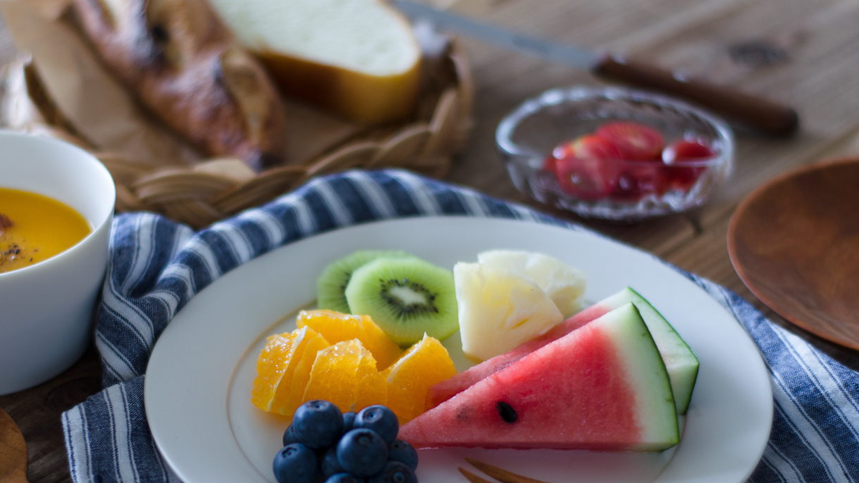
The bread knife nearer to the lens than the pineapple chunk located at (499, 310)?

no

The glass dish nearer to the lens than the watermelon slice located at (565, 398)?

no

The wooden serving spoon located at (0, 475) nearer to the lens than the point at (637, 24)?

yes

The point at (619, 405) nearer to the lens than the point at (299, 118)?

yes

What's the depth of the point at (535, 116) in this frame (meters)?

Close to 0.691 m.

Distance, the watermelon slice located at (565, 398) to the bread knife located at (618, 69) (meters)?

That's roughly 0.314 m.

